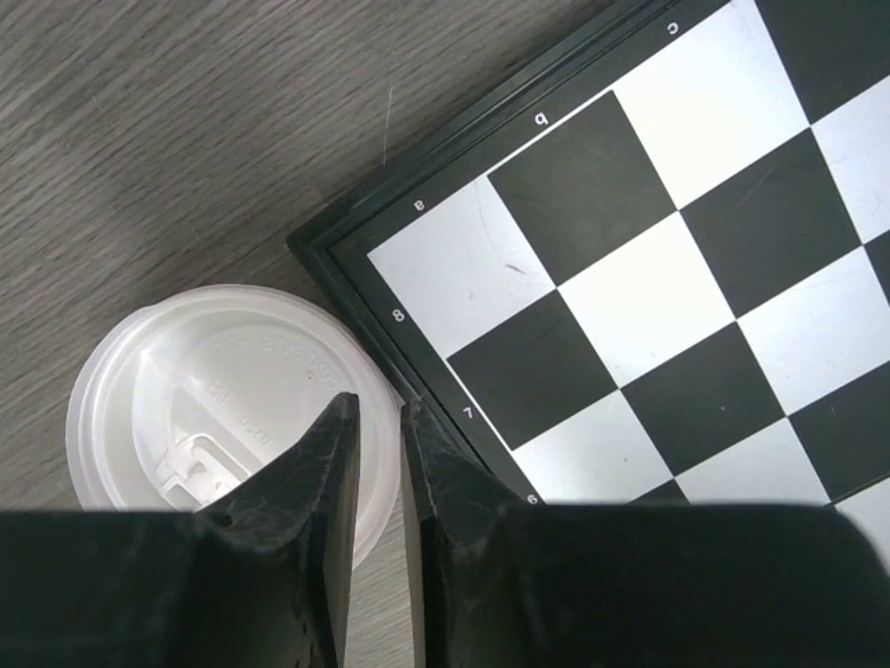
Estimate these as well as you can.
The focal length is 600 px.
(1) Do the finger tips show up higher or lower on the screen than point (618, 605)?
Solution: In the camera image, the finger tips appear higher than point (618, 605).
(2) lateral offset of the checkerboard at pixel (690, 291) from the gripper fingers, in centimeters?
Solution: My estimate is 8.3 centimeters to the right.
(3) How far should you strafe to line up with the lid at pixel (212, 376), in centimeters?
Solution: 4.7 centimeters to the left.
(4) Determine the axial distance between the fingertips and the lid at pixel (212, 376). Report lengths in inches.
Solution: 0.7 inches more.
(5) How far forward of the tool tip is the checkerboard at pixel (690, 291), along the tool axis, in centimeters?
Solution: Looks like 3.0 centimeters.
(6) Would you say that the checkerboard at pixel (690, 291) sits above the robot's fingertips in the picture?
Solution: Yes.
